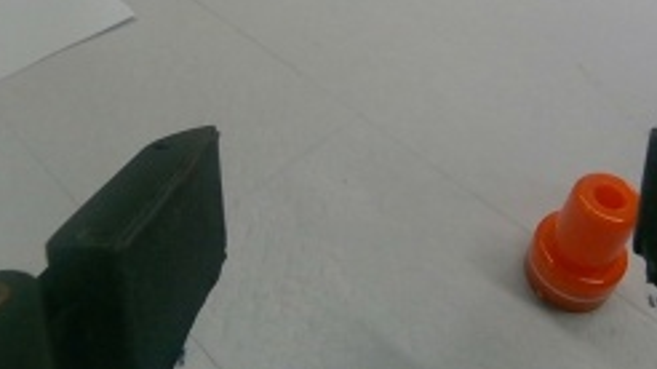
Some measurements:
Set the gripper width for the glossy orange spool: how wide is it?
(A) 2.3cm (B) 1.3cm (C) 0.7cm
A
If I'm looking through this camera, how far away is the glossy orange spool?
(A) 15.3cm (B) 7.2cm (C) 3.4cm
A
